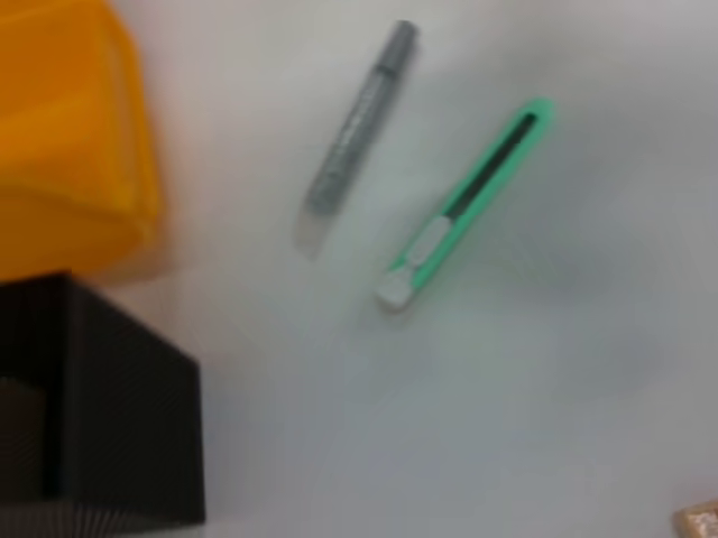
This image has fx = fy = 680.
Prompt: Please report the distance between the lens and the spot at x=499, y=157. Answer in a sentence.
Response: The depth is 32.1 centimetres.

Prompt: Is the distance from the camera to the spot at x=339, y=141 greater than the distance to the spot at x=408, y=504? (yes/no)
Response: yes

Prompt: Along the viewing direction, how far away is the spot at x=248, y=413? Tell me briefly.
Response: Looks like 29.8 centimetres.

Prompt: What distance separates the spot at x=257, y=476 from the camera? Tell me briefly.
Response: About 28.7 centimetres.

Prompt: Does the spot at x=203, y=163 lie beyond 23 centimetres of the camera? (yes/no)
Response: yes

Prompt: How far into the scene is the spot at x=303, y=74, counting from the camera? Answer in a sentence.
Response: The depth is 36.6 centimetres.

